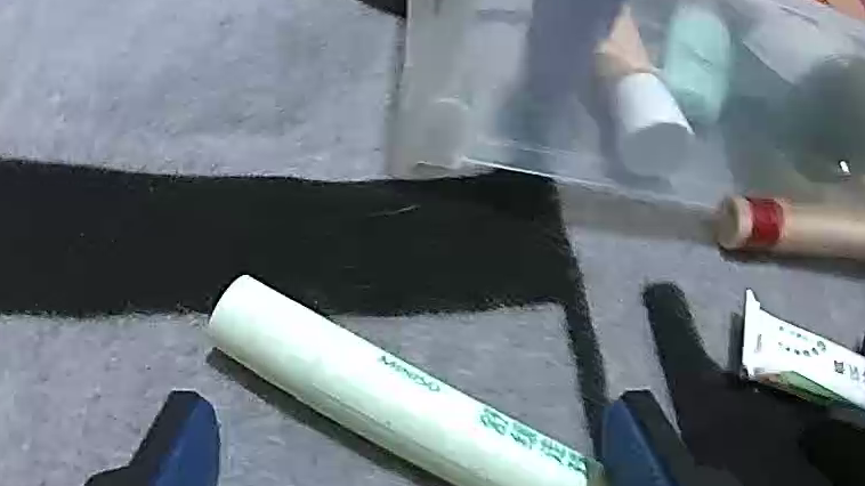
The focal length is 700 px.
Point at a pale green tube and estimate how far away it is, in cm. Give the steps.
Pixel: (401, 402)
Endpoints: (414, 462), (454, 387)
Span in the image = √((454 − 414)² + (462 − 387)²) = 85 px
Physical span ≈ 1.5 cm
Depth = focal length × physical span / span in the image = 700 × 1.5 / 85 = 12.4 cm
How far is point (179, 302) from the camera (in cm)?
13.5
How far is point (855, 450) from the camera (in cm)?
13.6
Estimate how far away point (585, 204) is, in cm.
18.2
